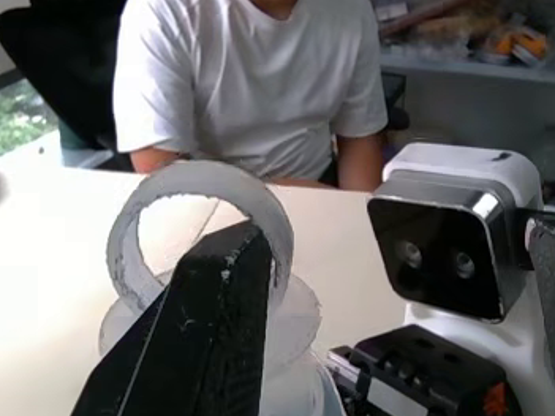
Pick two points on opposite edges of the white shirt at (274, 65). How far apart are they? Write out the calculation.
Real span: about 46.3 cm
Opposite edges: (120, 38), (381, 85)
Span in pixels = sqrt((381 - 120)^2 + (85 - 38)^2) = 265 px
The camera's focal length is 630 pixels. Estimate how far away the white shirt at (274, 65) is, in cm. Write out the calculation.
Distance from the camera = focal length * real span / span in pixels = 630 * 46.3 / 265 = 110.1 cm
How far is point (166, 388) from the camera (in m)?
0.06
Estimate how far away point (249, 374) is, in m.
0.08
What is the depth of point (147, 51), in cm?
95.5
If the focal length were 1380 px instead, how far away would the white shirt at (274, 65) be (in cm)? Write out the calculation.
Distance from the camera = focal length * real span / span in pixels = 1380 * 46.3 / 265 = 241.1 cm
